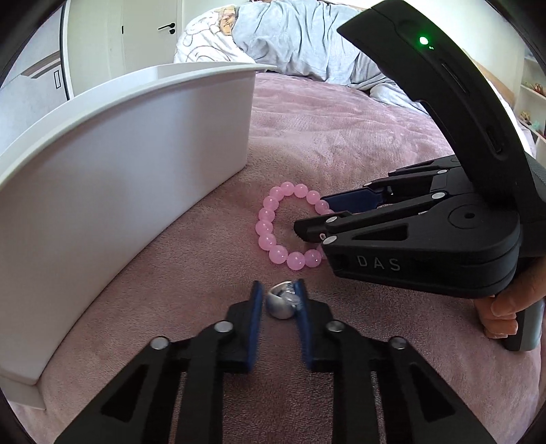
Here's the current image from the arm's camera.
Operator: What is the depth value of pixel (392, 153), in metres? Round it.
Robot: About 0.23 metres from the camera.
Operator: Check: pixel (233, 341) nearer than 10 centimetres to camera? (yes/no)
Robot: Yes.
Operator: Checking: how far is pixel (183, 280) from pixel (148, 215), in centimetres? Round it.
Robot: approx 5 centimetres
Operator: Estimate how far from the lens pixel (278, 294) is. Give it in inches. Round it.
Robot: That's 4 inches.
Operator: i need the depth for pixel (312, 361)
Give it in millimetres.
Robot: About 64 millimetres.
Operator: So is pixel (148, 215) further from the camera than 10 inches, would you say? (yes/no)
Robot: No.
